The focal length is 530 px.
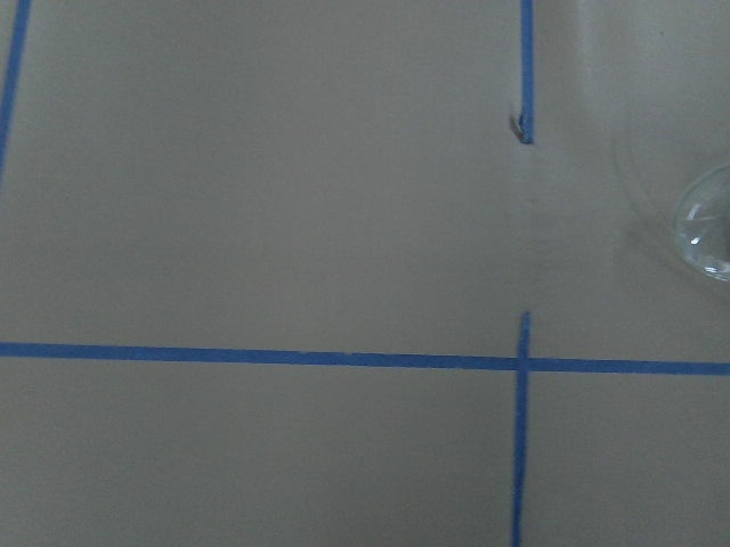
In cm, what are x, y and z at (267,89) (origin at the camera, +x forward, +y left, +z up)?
(42.0, 7.8, 14.8)

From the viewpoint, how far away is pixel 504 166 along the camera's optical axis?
428 mm

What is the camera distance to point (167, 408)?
14.98 inches

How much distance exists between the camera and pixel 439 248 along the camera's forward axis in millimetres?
413

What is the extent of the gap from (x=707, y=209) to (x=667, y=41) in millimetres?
151

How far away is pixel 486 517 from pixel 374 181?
10.45 inches

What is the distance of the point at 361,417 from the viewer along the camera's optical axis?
0.39m

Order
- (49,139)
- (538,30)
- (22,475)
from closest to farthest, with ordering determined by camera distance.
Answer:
(22,475)
(49,139)
(538,30)

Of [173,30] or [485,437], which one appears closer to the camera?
[485,437]

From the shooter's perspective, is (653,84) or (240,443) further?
(653,84)

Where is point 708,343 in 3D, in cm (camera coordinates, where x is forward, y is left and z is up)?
(41.9, -27.2, -5.3)

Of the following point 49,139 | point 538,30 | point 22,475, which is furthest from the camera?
point 538,30

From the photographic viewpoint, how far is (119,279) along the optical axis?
0.39 m

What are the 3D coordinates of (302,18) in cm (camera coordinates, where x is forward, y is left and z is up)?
(43.2, 5.1, 21.0)

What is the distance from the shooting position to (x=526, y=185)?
16.82 inches

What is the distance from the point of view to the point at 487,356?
404 mm

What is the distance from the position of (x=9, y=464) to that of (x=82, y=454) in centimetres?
5.0

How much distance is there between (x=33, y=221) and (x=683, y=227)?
0.51 m

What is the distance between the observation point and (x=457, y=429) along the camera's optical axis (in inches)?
15.54

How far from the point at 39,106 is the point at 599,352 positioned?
470 millimetres

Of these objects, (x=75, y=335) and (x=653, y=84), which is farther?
(x=653, y=84)

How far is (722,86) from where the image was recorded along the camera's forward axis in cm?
45.4

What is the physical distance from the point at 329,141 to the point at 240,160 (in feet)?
0.23
